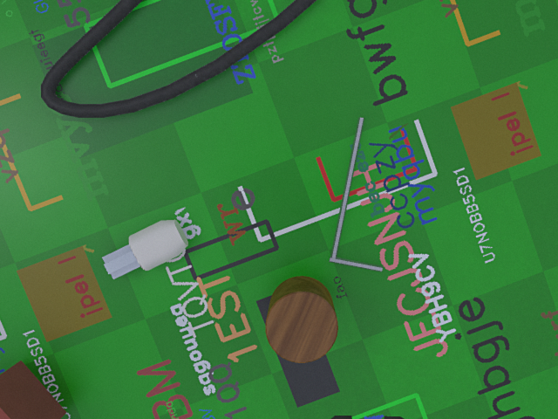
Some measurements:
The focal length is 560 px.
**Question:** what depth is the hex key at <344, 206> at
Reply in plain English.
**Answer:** 271 mm from the camera.

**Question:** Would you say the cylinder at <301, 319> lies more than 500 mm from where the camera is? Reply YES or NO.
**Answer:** NO.

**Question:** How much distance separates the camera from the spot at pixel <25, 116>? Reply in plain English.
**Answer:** Roughly 276 mm.

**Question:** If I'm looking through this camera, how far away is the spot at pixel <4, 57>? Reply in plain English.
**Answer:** It's roughly 274 mm from the lens.

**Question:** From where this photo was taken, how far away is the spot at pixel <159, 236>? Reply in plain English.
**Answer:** Close to 265 mm.

